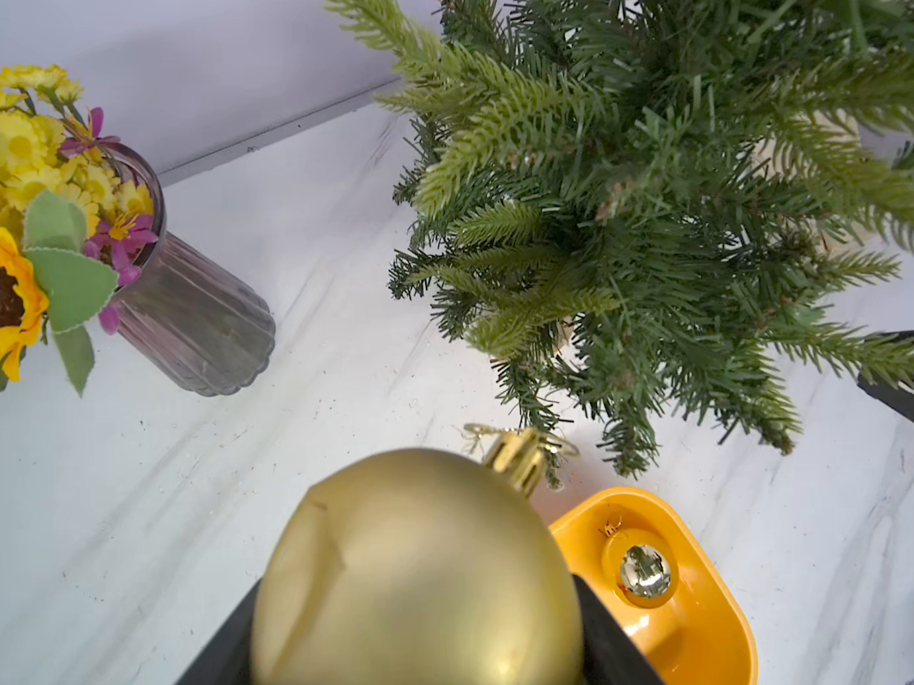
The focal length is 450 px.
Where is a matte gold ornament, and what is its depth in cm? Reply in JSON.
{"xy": [418, 633], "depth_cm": 6.2}
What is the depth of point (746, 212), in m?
0.20
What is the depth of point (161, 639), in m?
0.37
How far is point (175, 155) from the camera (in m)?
0.50
